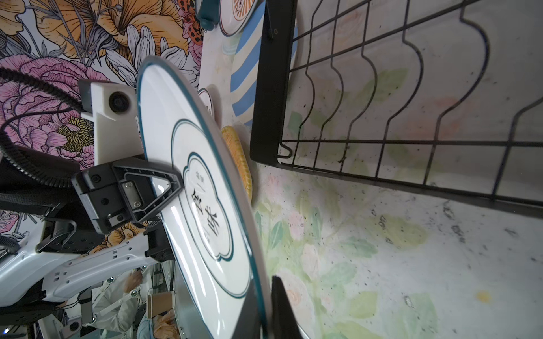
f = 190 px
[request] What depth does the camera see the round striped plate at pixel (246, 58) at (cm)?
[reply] 39.1 centimeters.
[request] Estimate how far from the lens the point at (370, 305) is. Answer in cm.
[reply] 20.3 centimeters.
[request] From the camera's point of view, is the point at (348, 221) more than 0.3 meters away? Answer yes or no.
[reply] No.
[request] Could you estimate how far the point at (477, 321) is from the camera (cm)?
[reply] 14.2 centimeters.
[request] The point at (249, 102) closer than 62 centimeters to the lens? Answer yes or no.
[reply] Yes.
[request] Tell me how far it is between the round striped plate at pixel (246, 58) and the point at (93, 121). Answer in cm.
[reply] 29.8 centimeters.
